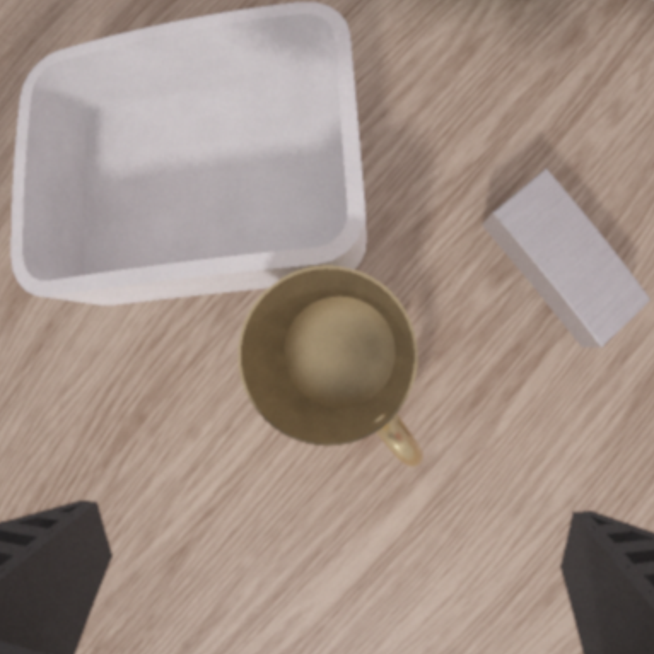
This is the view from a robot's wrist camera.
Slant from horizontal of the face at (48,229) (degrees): 90°
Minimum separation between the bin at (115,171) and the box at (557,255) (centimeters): 6.8 centimeters
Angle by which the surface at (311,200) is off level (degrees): 0°
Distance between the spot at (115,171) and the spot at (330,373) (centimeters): 18.7 centimeters
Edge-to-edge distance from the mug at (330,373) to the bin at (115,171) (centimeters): 0.5 centimeters
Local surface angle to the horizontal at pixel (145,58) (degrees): 90°
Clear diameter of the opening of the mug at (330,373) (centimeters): 7.1 centimeters
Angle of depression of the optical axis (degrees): 85°
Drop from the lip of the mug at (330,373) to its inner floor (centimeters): 8.9 centimeters
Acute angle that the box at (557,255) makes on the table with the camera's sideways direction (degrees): 50°
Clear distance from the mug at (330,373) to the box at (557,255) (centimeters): 7.7 centimeters
